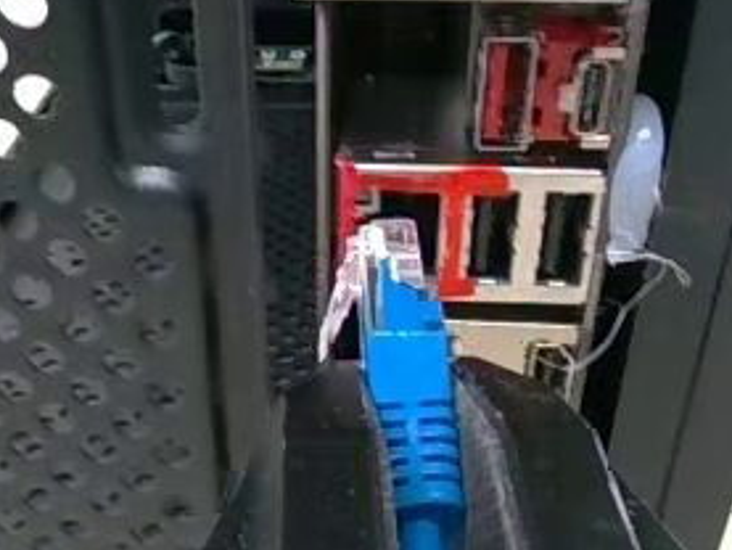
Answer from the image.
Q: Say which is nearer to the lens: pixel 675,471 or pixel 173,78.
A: Pixel 173,78
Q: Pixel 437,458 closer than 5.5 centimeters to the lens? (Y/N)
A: N
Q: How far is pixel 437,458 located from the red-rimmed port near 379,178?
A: 5.3 centimeters
